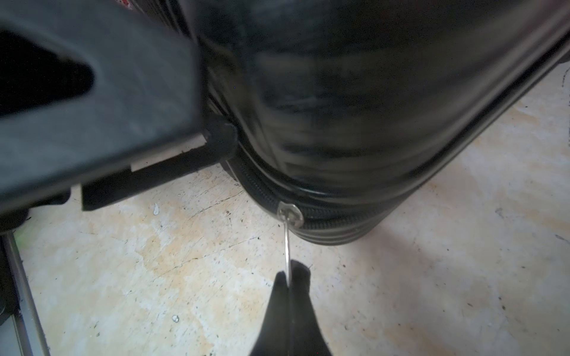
**Question:** Checking: how far is the point at (150, 290) from my camera right now (m)?
**Answer:** The camera is 0.221 meters from the point at (150, 290).

**Question:** Distance of the point at (166, 228) from the lens (m)?
**Answer:** Depth: 0.255 meters.

**Question:** Please estimate how far the point at (203, 319) lies from the point at (166, 228). Use m.
**Answer:** About 0.114 meters, straight-line.

**Question:** Estimate depth: the point at (137, 289). Use m.
**Answer:** Somewhere near 0.225 meters.

**Question:** Quick check: how far is the point at (431, 241) from the point at (426, 211) (m)?
**Answer:** The distance is about 0.028 meters.

